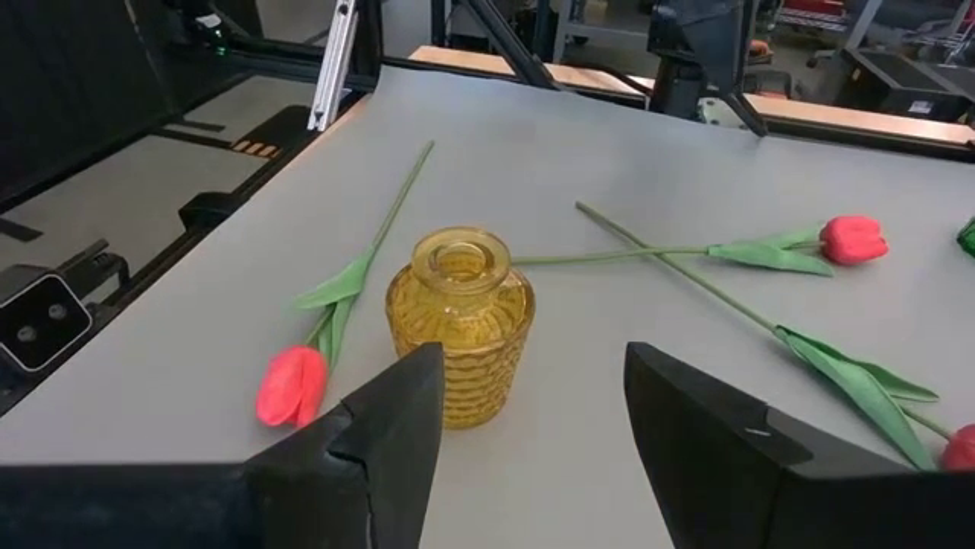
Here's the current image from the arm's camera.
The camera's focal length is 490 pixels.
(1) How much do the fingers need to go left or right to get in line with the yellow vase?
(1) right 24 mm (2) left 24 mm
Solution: (2) left 24 mm
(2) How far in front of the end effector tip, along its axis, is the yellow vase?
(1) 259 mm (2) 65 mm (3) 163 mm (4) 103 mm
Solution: (4) 103 mm
